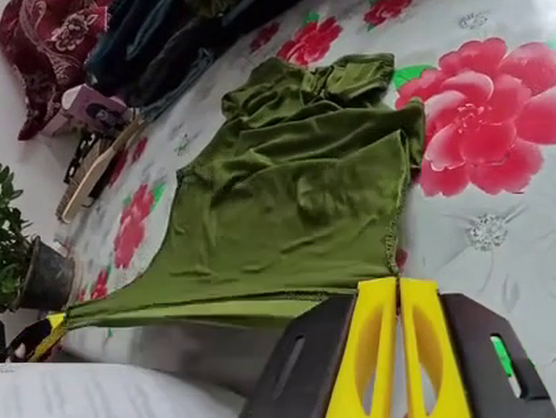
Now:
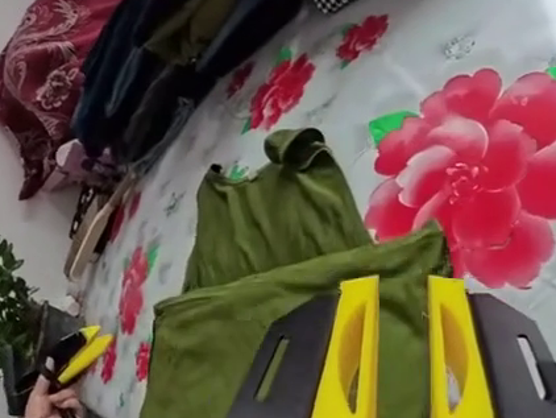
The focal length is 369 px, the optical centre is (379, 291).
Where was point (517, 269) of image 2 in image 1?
[512, 179]
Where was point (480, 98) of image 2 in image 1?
[488, 58]
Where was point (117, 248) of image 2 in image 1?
[117, 190]
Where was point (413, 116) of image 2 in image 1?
[431, 68]
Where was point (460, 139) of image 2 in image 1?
[470, 86]
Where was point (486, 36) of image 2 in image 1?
[497, 14]
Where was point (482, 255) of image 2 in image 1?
[484, 169]
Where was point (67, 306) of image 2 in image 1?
[56, 247]
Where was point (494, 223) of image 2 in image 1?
[494, 146]
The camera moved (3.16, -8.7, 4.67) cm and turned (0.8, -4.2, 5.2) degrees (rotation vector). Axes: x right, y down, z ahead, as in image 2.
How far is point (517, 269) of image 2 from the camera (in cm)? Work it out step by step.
In image 1: (512, 179)
Lens distortion: too large to triangulate
Depth by eye ≈ 24.1 cm
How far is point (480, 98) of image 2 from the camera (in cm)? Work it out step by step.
In image 1: (488, 58)
Lens distortion: too large to triangulate
Depth by eye ≈ 28.5 cm
